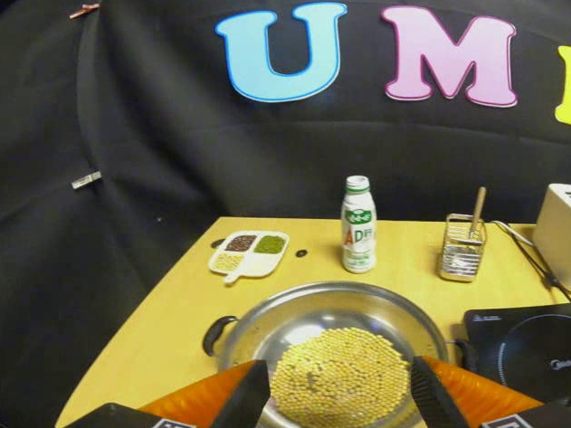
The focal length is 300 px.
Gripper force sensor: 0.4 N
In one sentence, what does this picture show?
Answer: A robot gripper's view of a table with various kitchen items on it, in front of a dark cloth backdrop decorated with large colourful letters.
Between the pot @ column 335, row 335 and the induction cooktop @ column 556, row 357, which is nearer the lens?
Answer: induction cooktop
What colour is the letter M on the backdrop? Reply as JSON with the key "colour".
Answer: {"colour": "pink"}
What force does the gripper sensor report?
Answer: The gripper sensor reports a force of 0.4 N.
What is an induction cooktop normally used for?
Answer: It is normally used for heating pots and pans to cook food.
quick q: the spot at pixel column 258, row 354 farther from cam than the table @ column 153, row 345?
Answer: no
